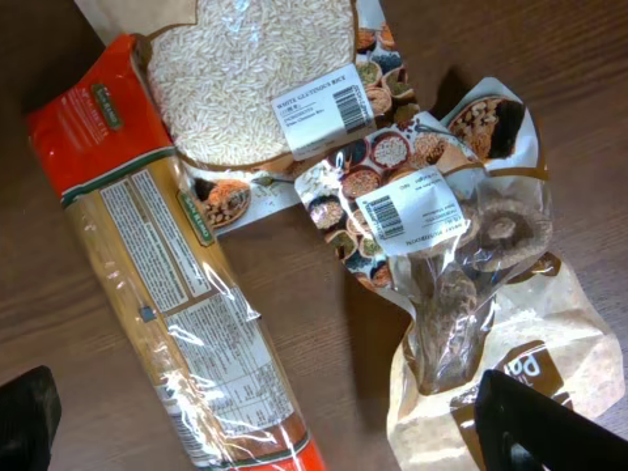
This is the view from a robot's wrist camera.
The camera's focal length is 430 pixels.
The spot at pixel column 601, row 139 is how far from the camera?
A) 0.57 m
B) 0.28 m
B) 0.28 m
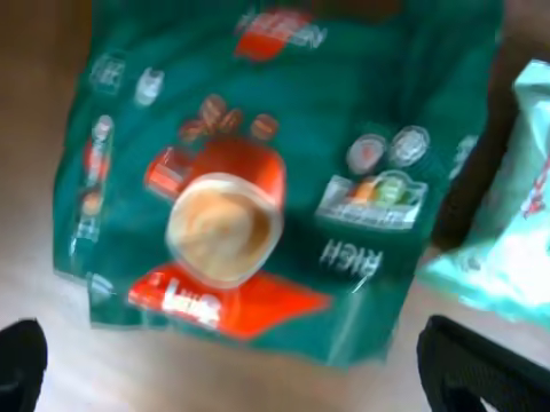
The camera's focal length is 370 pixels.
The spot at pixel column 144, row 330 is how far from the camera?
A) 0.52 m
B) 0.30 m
B) 0.30 m
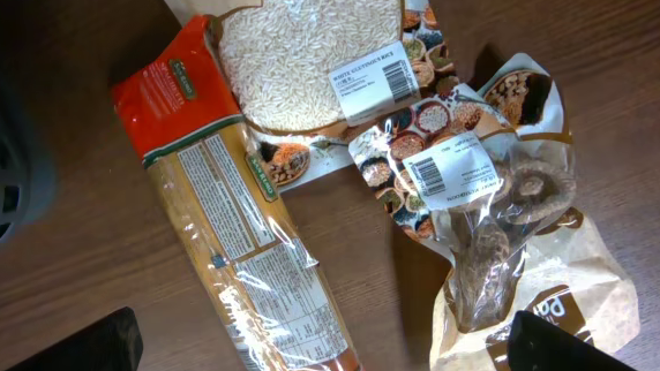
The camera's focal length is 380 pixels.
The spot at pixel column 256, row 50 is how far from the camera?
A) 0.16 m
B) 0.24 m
B) 0.24 m
